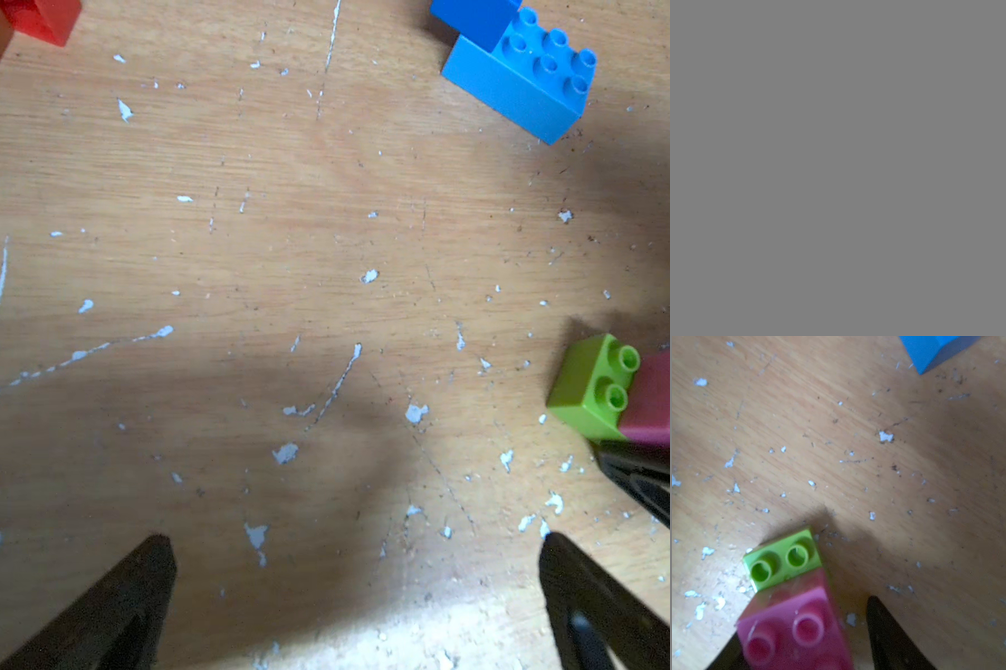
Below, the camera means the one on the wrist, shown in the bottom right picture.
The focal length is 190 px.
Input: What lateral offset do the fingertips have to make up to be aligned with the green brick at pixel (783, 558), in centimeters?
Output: 1.4 centimeters to the left
